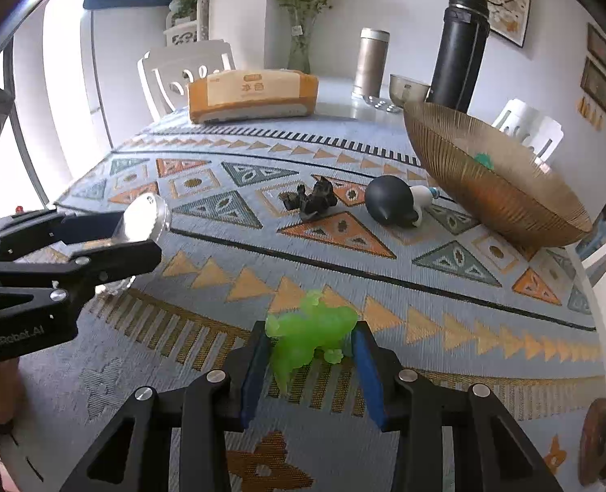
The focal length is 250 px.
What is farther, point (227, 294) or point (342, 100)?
point (342, 100)

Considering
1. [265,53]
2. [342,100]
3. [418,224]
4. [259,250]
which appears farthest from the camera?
[265,53]

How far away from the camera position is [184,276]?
0.481 ft

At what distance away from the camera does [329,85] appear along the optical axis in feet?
2.011

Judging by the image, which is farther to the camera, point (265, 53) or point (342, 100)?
point (265, 53)

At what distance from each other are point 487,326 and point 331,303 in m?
0.111

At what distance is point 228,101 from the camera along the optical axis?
0.311 metres

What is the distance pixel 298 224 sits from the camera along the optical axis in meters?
0.184

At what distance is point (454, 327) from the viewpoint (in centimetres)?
12.9

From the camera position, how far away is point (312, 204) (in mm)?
177

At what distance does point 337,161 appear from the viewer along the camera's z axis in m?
0.258

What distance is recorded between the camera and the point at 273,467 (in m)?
0.077

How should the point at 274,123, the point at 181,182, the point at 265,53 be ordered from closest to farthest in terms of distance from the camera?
the point at 181,182 < the point at 274,123 < the point at 265,53

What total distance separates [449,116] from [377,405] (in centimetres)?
37.4

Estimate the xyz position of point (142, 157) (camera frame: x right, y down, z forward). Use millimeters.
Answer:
(-213, -122, 268)

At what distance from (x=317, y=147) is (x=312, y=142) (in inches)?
0.70

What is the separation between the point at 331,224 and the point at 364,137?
201mm

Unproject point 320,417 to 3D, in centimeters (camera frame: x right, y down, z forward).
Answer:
(0.8, 7.9, 9.5)

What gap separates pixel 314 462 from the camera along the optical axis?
0.261ft

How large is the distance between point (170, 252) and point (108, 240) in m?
0.048

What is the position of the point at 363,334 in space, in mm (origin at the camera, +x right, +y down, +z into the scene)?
(26, 38, 100)

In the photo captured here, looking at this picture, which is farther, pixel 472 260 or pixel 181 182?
pixel 181 182

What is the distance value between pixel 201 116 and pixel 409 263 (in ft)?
1.110
